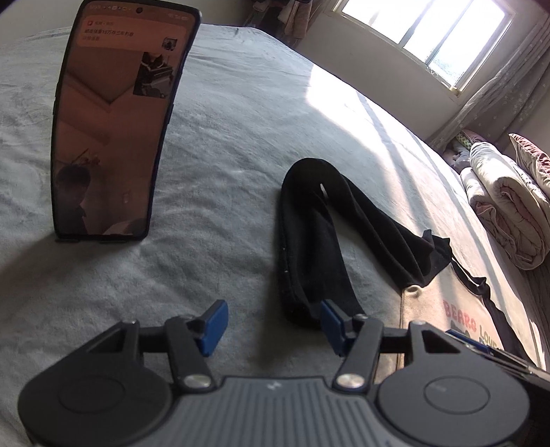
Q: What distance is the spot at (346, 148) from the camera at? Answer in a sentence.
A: The range from the camera to the spot at (346, 148) is 48.2 cm.
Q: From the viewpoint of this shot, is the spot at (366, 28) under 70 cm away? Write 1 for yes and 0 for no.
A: 0
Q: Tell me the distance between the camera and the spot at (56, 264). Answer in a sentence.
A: The distance from the camera to the spot at (56, 264) comes out to 12.9 cm.
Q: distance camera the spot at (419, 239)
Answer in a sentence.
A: The distance from the camera to the spot at (419, 239) comes out to 32.5 cm.
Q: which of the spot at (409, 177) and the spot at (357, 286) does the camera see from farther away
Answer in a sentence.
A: Out of the spot at (409, 177) and the spot at (357, 286), the one further from the camera is the spot at (409, 177).
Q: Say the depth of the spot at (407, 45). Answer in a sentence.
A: The spot at (407, 45) appears at a camera distance of 176.1 cm.
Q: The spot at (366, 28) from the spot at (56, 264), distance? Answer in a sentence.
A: The distance separating the spot at (366, 28) and the spot at (56, 264) is roughly 258.1 cm.
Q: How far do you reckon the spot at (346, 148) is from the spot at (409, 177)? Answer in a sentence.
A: The distance of the spot at (346, 148) from the spot at (409, 177) is about 22.6 cm.
